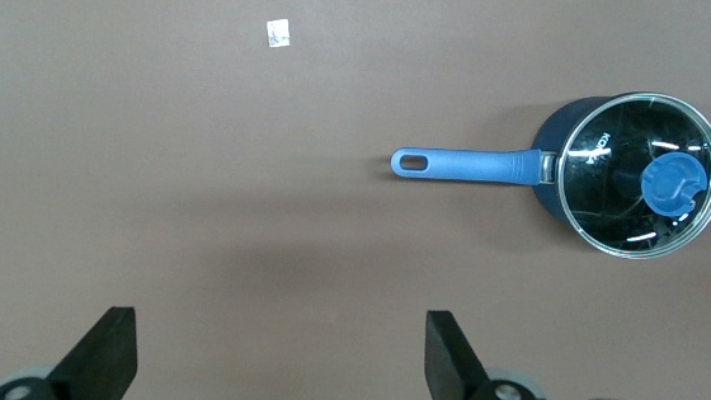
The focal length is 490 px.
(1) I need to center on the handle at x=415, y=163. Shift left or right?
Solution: right
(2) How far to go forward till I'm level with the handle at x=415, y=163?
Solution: 0.35m
